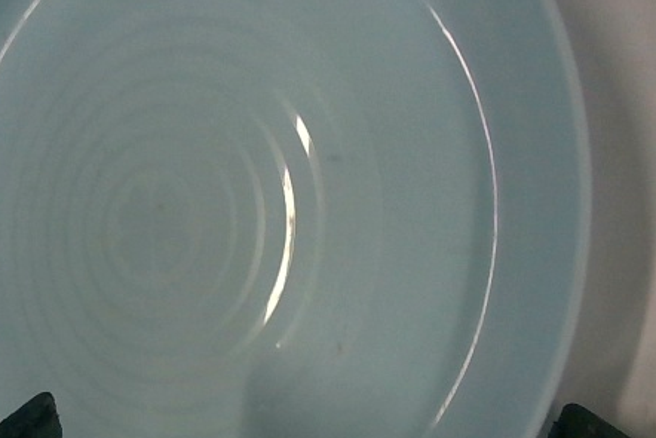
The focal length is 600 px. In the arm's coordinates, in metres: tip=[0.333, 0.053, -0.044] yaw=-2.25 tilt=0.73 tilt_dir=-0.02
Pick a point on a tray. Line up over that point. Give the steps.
Tray: pixel (214, 211)
Where the gripper would land: (337, 403)
Error right in the image ≈ -0.029 m
Error up in the image ≈ 0.039 m
Image right, in the arm's axes = (cos(yaw), sin(yaw)) = (cos(-2.25), sin(-2.25)) = (-0.628, -0.778)
Image up, in the arm's axes = (-sin(yaw), cos(yaw)) = (0.778, -0.628)
Move = error right × image right + error up × image up = -0.029 × (-0.628, -0.778) + 0.039 × (0.778, -0.628) = (0.049, -0.002) m
Target = tip + move = (0.333, 0.053) + (0.049, -0.002) = (0.382, 0.051) m
Length of the move = √(0.049² + (-0.002)²) = 0.049 m
Lined up to begin with (within 0.02 m)? 0.049 ≥ 0.02, so no
